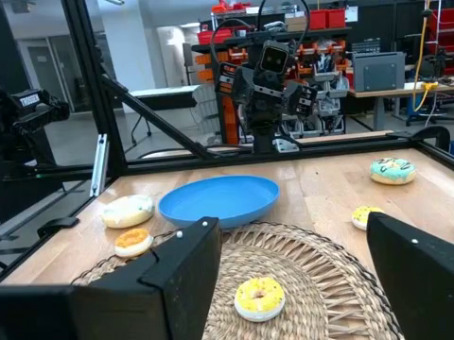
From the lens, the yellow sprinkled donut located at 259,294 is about 29.0 centimetres away.
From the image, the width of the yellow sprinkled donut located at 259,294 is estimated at 4.6 centimetres.
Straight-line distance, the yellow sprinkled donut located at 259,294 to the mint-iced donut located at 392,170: 36.8 centimetres.
